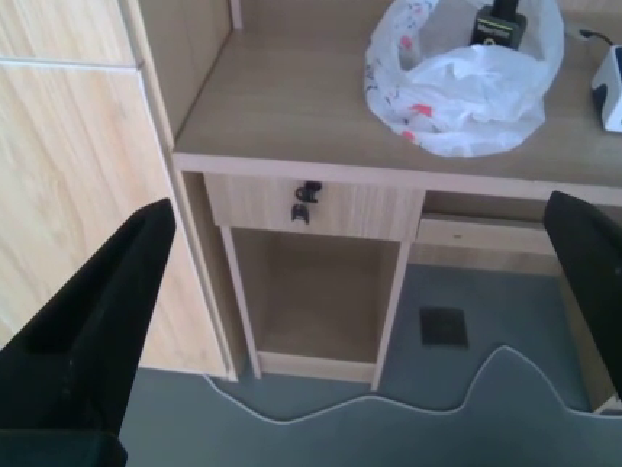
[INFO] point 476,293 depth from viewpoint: 113 cm.
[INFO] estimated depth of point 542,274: 116 cm.
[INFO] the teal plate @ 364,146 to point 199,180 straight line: Can't see any teal plate.
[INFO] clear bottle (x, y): Not visible.
